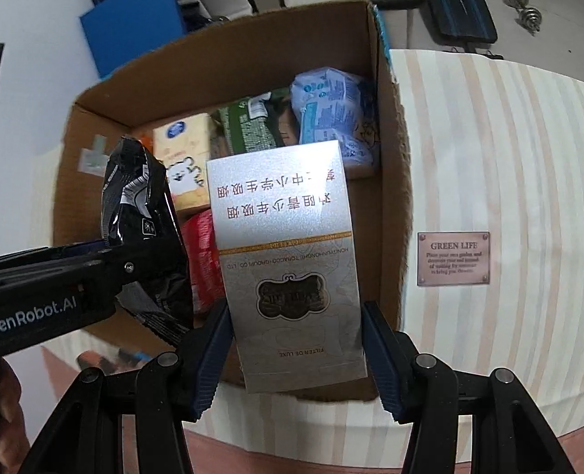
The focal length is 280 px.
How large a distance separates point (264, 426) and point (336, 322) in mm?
242

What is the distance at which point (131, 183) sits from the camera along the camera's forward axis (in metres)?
0.131

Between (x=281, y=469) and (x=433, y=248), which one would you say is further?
(x=281, y=469)

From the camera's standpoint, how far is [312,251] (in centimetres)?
9.7

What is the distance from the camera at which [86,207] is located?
10.13 inches

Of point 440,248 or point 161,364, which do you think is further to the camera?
point 440,248

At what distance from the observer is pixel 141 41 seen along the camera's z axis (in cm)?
50.3

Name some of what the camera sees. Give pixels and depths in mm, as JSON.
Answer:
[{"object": "small plaque", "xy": [453, 258], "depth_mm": 209}, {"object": "silver carton", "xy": [285, 253], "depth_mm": 97}, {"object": "bare striped table", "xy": [525, 180], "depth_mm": 187}]

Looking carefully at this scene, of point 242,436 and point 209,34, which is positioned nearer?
point 209,34

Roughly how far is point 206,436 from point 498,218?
40.9 cm

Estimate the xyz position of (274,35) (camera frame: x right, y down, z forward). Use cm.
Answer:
(-1.4, -14.9, 16.7)

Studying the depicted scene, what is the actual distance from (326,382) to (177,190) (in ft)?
0.657

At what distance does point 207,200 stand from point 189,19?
2.277 feet

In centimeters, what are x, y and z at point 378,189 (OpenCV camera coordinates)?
(7.1, -3.9, 21.9)

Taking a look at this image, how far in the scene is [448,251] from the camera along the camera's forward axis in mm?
211

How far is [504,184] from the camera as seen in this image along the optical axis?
0.194 metres

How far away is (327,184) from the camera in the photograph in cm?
9.7

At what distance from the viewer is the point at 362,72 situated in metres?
0.206
